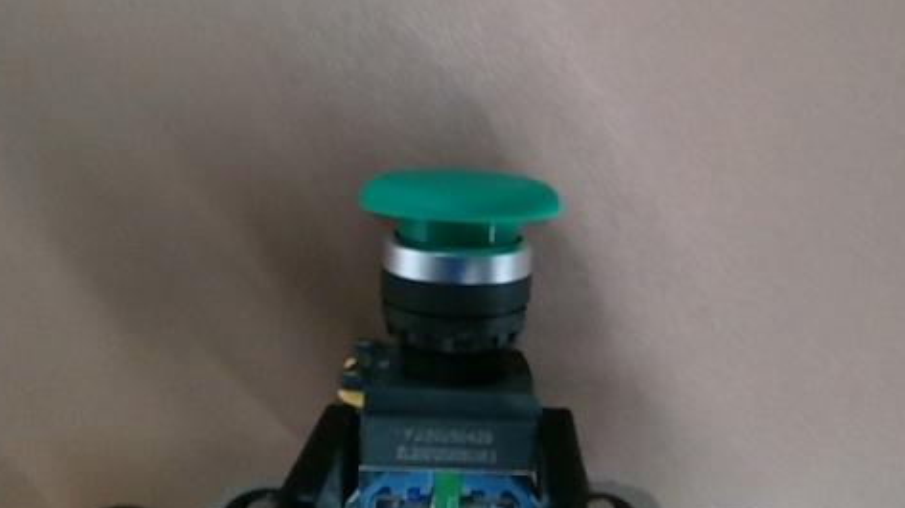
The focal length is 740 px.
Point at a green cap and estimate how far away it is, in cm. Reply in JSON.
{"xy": [459, 200], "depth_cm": 13.4}
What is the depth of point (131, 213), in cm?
15.5
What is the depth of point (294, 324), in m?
0.160
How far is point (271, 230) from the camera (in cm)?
15.8
